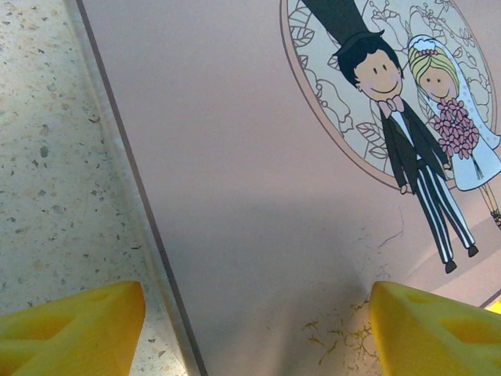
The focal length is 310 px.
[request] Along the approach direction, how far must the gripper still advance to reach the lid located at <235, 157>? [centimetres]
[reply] 1.4
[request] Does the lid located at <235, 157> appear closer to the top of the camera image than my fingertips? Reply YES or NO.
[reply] YES
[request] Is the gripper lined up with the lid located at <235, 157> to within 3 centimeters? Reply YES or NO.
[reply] NO
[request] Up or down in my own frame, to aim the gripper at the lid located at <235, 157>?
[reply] up
